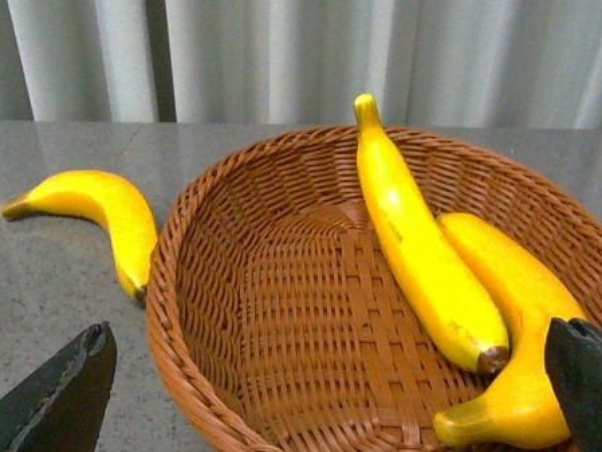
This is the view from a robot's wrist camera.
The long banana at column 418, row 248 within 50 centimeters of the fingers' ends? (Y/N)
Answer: Y
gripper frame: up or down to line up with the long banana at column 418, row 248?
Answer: down
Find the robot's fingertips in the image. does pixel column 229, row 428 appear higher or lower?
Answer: lower
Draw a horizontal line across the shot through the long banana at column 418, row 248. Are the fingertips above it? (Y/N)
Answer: N
